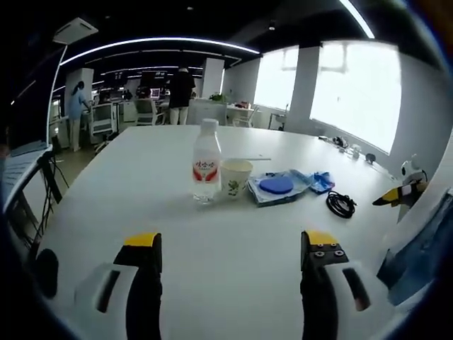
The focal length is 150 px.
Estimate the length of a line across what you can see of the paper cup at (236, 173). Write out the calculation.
True size ≈ 8.7 cm
Edges: (236, 159), (236, 195)
Size in pixels = 195 - 159 = 36 px
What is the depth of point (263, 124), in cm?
376.5
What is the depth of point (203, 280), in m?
0.166
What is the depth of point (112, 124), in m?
1.984
